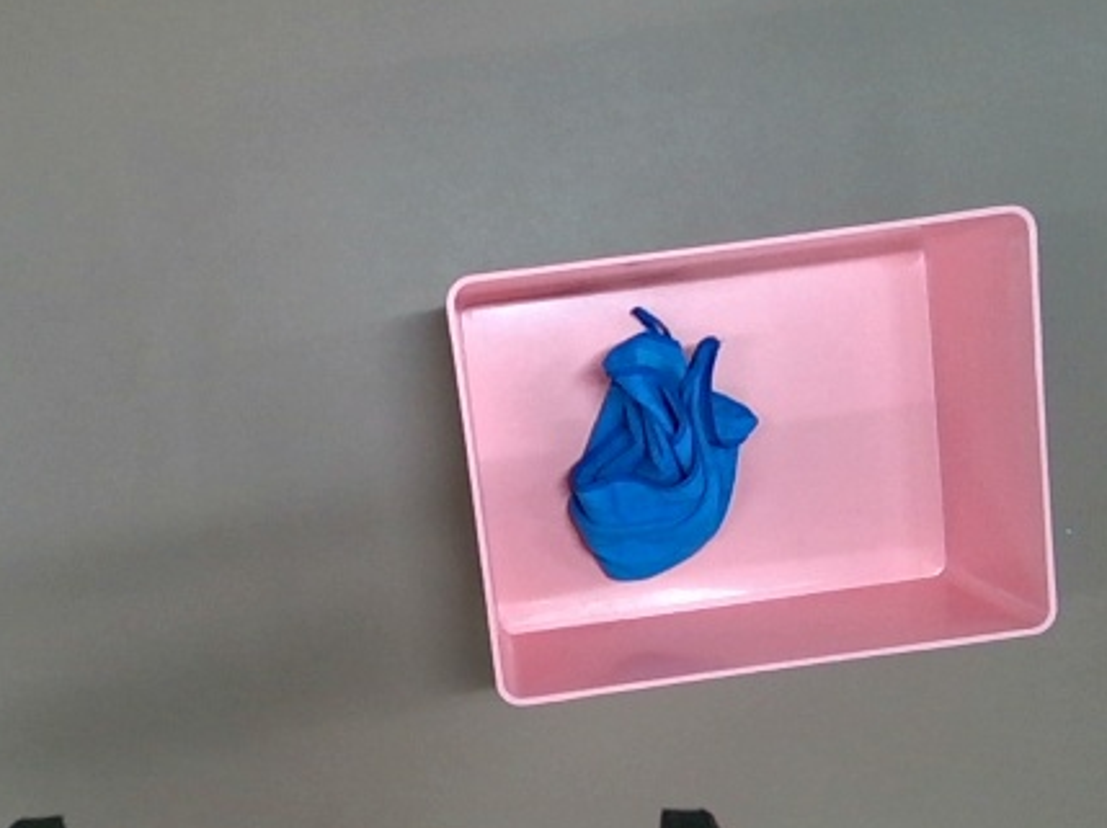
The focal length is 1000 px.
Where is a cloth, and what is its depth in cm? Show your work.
Position in the image: (654, 465)
Edge pixels: (619, 578), (697, 343)
Span in pixels = √((697 - 619)² + (578 - 343)²) = 248 px
Actual span ≈ 15.6 cm
Depth = focal length × actual span / span in pixels = 1000 × 15.6 / 248 = 62.9 cm
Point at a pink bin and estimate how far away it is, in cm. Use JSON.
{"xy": [762, 643], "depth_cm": 59.4}
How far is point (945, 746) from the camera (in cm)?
66.7
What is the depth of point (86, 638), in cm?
65.1
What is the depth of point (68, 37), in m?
0.603
